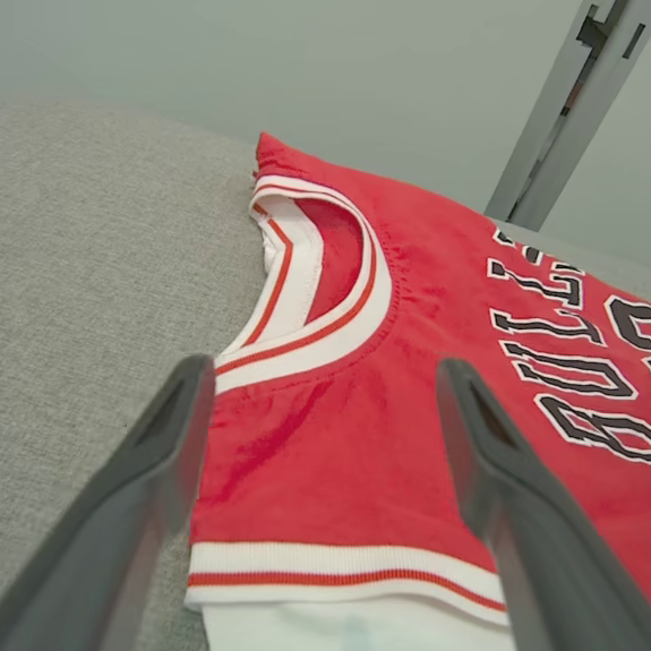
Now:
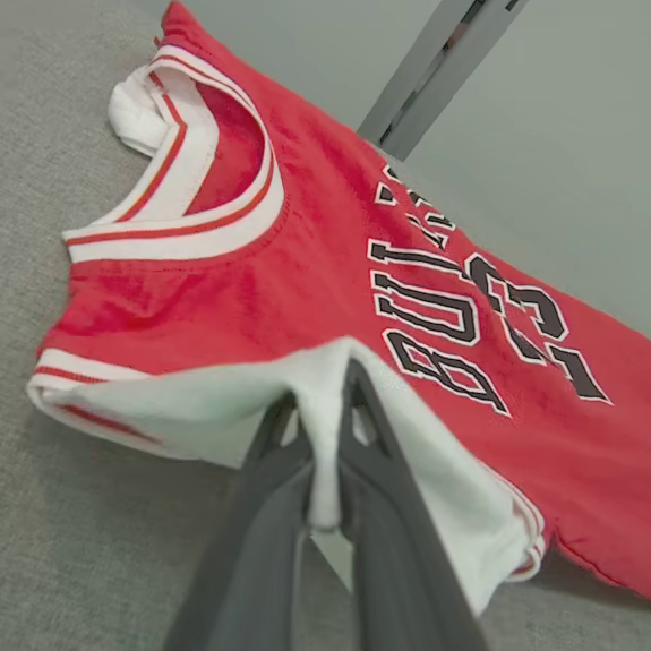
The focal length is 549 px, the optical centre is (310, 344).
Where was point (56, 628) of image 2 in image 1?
out of view
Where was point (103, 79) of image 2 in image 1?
[257, 231]
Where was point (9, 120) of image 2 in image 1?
[187, 291]
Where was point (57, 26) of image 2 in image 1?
[209, 192]
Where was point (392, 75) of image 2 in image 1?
[511, 148]
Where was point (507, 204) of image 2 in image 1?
out of view
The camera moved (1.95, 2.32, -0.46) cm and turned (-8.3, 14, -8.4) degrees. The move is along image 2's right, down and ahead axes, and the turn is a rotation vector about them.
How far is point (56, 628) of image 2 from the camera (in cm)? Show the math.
Same point in image 1: out of view, so can't triangulate
Depth ≈ 13.8 cm
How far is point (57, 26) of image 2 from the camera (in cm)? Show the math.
Same point in image 1: (209, 192)
Lens distortion: too large to triangulate
Depth ≈ 28.9 cm
